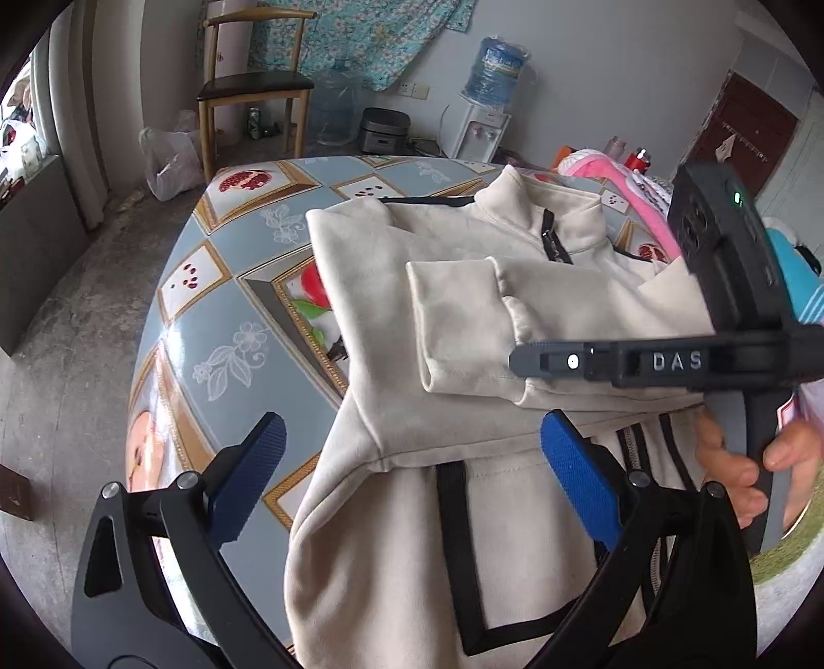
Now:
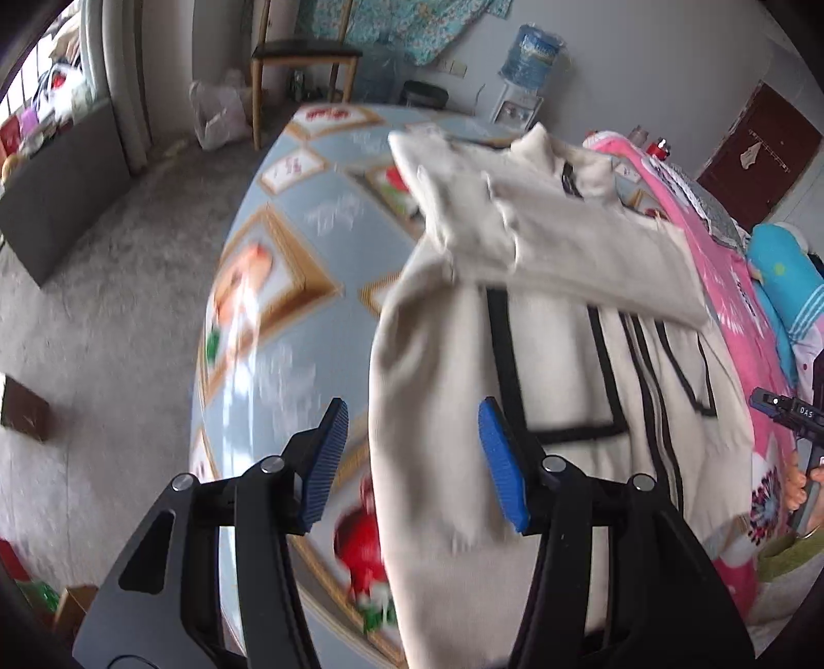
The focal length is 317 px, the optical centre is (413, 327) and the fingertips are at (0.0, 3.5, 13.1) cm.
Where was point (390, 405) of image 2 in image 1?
[315, 647]
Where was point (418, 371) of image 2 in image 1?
[346, 604]
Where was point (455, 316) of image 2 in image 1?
[390, 521]
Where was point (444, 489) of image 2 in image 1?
out of view
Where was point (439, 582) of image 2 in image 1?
out of view
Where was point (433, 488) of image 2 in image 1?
out of view
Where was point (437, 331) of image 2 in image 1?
[367, 545]
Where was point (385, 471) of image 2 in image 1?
out of view
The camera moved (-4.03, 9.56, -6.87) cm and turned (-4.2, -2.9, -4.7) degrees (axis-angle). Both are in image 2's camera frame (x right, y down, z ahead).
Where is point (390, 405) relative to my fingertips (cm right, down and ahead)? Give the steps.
In image 1: (315, 647)
Lens distortion: too large to triangulate
Depth by eye ≈ 16.6 cm
Right of the camera = (x − centre x) × depth / focal length = (390 − 413) × 16.6 / 317 = -1.2 cm
Down from the camera = (y − centre y) × depth / focal length = (405 − 327) × 16.6 / 317 = 4.1 cm
From the fingertips = (right, down, depth) − fingertips = (-1.2, 4.1, 16.6) − (0.0, 3.5, 13.1) = (-1.2, 0.6, 3.5) cm
Between the fingers? no
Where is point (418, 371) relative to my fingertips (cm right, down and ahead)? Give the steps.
In image 1: (346, 604)
Lens distortion: too large to triangulate
Depth by eye ≈ 18.4 cm
Right of the camera = (x − centre x) × depth / focal length = (418 − 413) × 18.4 / 317 = 0.3 cm
Down from the camera = (y − centre y) × depth / focal length = (371 − 327) × 18.4 / 317 = 2.6 cm
From the fingertips = (right, down, depth) − fingertips = (0.3, 2.6, 18.4) − (0.0, 3.5, 13.1) = (0.3, -0.9, 5.3) cm
Between the fingers? no
